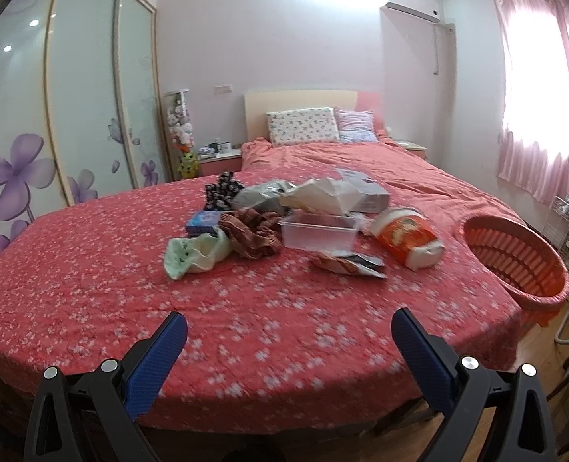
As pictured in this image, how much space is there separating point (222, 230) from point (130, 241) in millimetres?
195

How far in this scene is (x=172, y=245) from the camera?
0.951 ft

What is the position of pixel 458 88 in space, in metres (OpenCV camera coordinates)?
(2.171, -1.849, 2.154)

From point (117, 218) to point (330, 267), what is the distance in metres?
0.46

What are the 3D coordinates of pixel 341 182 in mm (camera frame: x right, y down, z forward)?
(91, -79, 384)

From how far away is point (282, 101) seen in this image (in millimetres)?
2204

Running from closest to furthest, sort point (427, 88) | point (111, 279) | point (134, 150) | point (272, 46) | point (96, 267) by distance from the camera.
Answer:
1. point (111, 279)
2. point (96, 267)
3. point (134, 150)
4. point (272, 46)
5. point (427, 88)

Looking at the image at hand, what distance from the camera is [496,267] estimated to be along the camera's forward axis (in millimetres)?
413

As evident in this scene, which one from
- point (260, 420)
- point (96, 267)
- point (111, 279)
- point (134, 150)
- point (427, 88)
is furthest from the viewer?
point (427, 88)

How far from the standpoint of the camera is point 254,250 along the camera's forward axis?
290 mm

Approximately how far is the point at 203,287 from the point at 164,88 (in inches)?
101.73

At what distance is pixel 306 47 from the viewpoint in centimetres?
202.8

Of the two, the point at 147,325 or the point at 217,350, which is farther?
the point at 147,325

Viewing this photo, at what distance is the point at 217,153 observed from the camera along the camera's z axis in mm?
2229

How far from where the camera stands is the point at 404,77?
2262 mm

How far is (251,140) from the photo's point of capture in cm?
231.5

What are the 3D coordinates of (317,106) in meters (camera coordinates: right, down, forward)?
(0.322, -1.255, 2.254)

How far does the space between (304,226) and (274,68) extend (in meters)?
2.46

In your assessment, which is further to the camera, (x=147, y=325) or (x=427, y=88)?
(x=427, y=88)

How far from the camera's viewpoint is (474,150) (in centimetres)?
218.4

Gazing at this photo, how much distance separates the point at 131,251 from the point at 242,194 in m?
0.21

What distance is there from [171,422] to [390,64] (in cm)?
320.5

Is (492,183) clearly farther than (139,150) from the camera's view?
Yes
